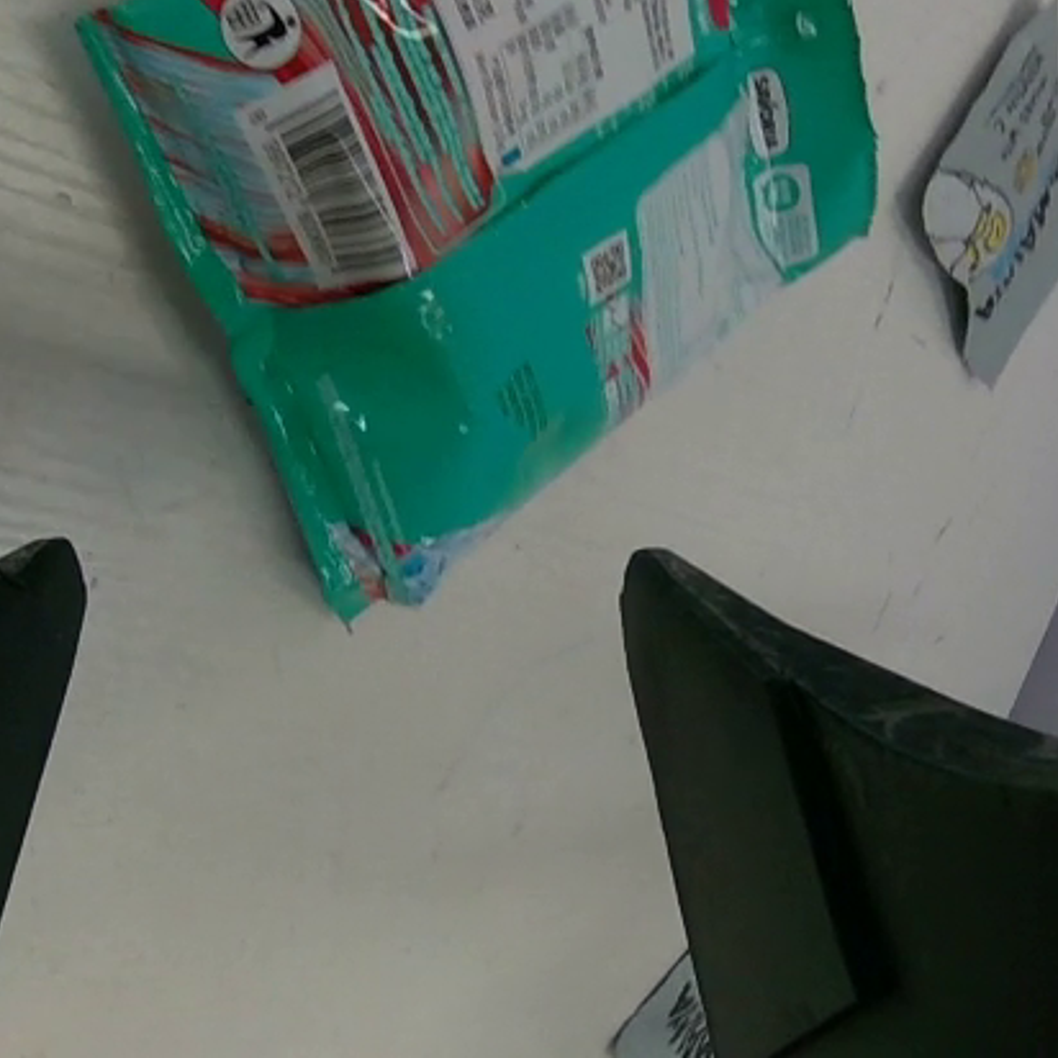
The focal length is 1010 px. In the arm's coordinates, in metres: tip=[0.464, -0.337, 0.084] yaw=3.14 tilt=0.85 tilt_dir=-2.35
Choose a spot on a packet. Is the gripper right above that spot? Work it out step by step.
Packet: at (568, 80)
Going straight down, the gripper lands at: (175, 468)
Error right in the image ≈ 0.069 m
Error up in the image ≈ 0.069 m
Image right, in the arm's axes = (cos(yaw), sin(yaw)) = (cos(3.14), sin(3.14)) = (-1.000, 0.002)
Image up, in the arm's axes = (-sin(yaw), cos(yaw)) = (-0.002, -1.000)
Move = error right * image right + error up * image up = 0.069 * (-1.000, 0.002) + 0.069 * (-0.002, -1.000) = (-0.069, -0.069) m
New position = tip + move = (0.464, -0.337) + (-0.069, -0.069) = (0.395, -0.406) m
Distance to move = sqrt((-0.069)^2 + (-0.069)^2) = 0.098 m
Lined up (within 0.02 m)? 0.098 >= 0.02, so no
